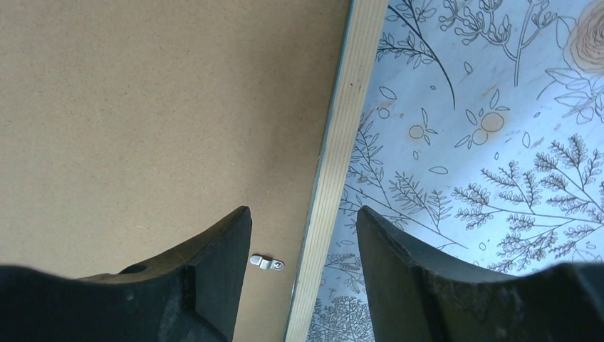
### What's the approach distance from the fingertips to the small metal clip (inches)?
Around 0.2 inches

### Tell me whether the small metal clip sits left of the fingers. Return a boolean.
True

